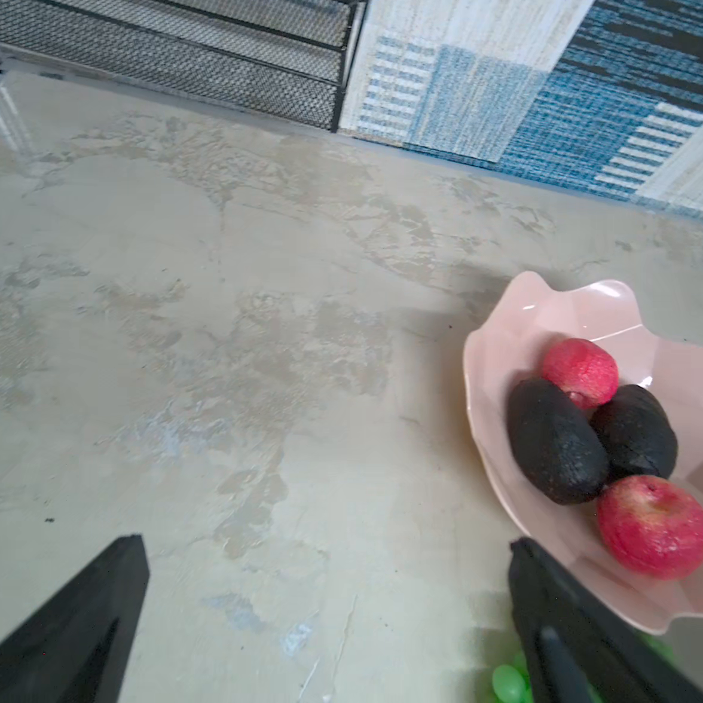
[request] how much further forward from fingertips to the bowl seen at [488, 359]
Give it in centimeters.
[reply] about 22.0 cm
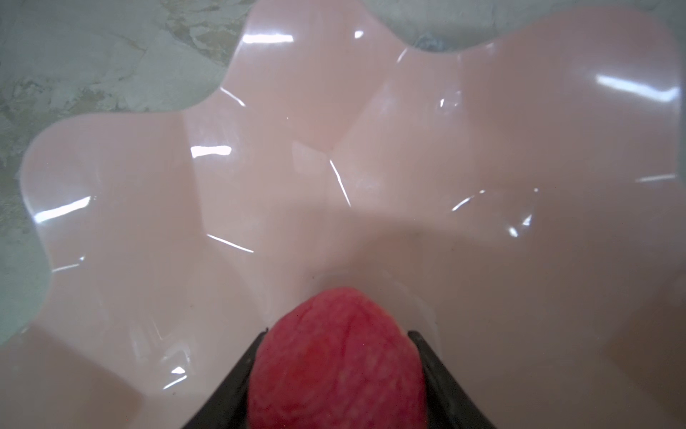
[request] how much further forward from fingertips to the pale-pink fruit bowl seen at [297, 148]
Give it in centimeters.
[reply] about 4.2 cm
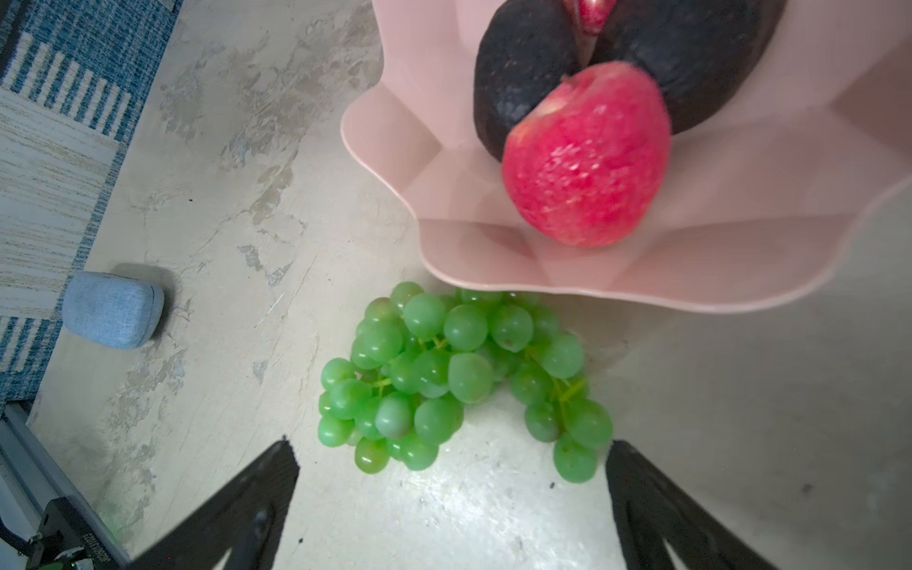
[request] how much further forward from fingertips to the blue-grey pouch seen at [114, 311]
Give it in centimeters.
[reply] about 18.9 cm
